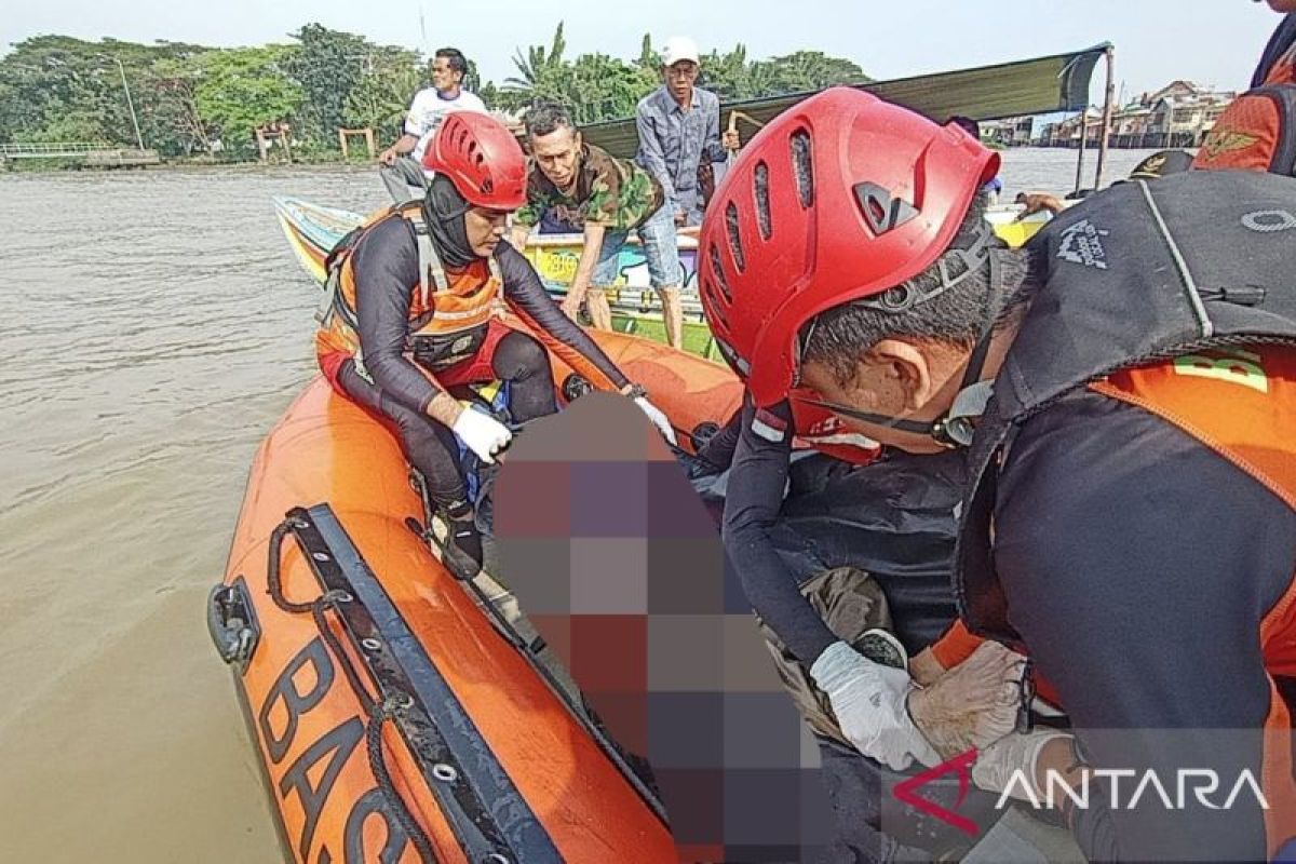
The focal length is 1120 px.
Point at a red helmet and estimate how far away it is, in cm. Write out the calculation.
Position in the image: (827, 221)
Endpoints: (713, 331), (933, 123)
Span in the image = sqrt((933 - 713)^2 + (331 - 123)^2) = 303 px
True span ≈ 28.0 cm
Distance from the camera = focal length * true span / span in the image = 1120 * 28.0 / 303 = 103.5 cm
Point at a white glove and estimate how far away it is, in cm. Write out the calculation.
Position in the image: (873, 706)
Endpoints: (827, 648), (926, 765)
Span in the image = sqrt((926 - 827)^2 + (765 - 648)^2) = 153 px
True span ≈ 17.9 cm
Distance from the camera = focal length * true span / span in the image = 1120 * 17.9 / 153 = 131.0 cm
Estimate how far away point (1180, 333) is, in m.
0.887
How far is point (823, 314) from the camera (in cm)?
102.7
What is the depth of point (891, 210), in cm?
99.8
